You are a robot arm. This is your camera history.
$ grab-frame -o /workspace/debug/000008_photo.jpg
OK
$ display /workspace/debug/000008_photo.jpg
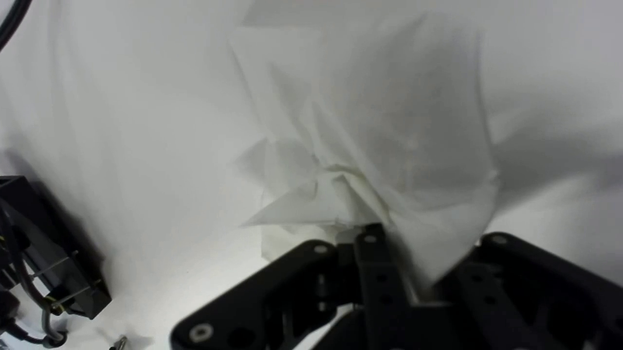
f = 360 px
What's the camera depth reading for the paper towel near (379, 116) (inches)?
6.0
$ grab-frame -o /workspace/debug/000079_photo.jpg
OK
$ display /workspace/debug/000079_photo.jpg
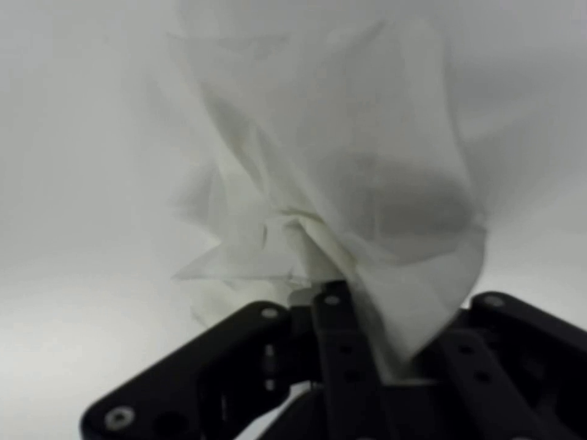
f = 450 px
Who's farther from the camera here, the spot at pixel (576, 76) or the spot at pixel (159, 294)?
spot at pixel (159, 294)
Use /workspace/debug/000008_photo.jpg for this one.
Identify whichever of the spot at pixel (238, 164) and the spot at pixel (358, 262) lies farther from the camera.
spot at pixel (238, 164)
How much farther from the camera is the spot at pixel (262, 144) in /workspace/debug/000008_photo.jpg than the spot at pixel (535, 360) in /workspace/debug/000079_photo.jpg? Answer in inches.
2.9
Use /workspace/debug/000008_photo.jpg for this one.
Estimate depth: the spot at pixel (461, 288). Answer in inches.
3.7
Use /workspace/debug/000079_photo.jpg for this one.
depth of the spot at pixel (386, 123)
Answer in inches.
6.1
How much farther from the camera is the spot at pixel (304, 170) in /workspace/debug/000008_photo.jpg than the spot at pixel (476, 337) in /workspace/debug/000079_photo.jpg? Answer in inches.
2.7
